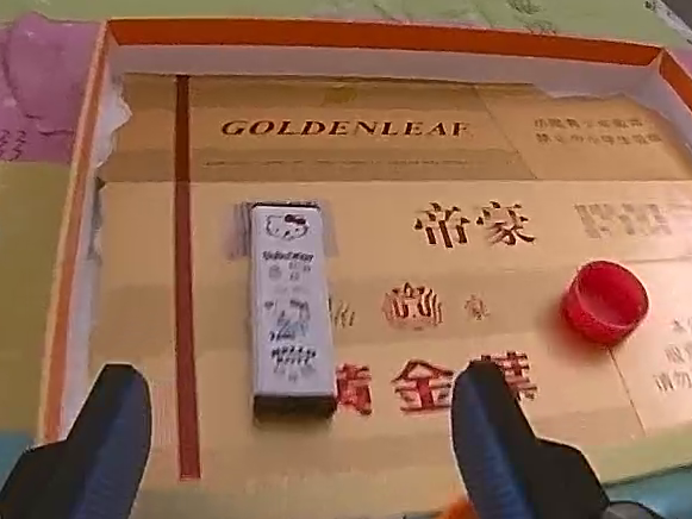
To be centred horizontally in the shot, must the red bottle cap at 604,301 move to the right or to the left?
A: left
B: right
A

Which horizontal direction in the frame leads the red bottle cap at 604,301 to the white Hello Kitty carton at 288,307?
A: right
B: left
B

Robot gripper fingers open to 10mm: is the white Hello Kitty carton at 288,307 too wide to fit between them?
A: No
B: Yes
B

